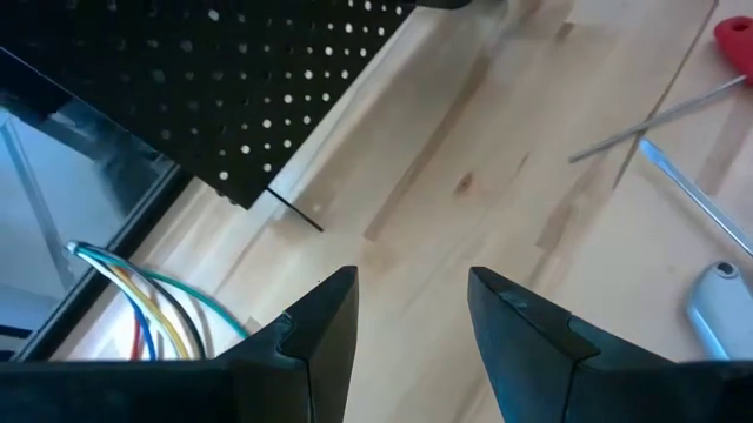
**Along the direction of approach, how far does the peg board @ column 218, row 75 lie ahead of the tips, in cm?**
Roughly 17.2 centimetres.

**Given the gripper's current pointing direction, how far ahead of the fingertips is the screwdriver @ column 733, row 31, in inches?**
Roughly 5.8 inches.

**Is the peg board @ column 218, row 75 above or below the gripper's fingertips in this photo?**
Above.

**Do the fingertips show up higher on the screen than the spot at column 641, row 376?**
Yes.

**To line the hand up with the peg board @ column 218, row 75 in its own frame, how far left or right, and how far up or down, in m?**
0.118 metres to the left and 0.057 metres up.

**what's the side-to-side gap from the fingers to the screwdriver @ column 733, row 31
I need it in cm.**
19.5 centimetres to the right.

